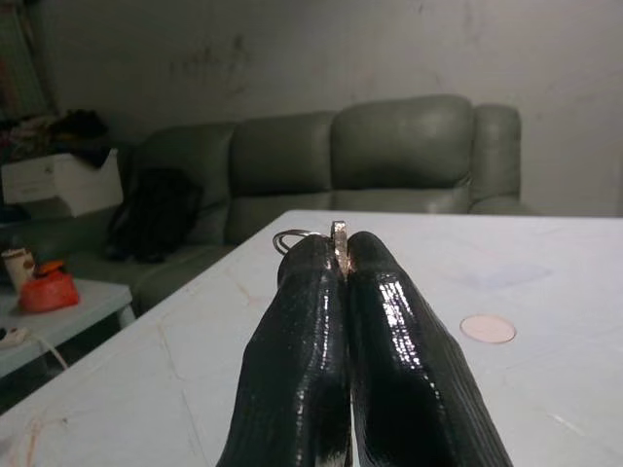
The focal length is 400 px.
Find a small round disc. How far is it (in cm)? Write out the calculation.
Pixel: (488, 330)
Opposite edges: (460, 329), (514, 329)
Size in the image = 514 - 460 = 54 px
Physical size ≈ 4.9 cm
Depth = focal length × physical size / size in the image = 400 × 4.9 / 54 = 36.3 cm
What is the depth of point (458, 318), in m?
0.406
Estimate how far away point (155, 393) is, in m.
0.337
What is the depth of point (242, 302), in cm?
48.2
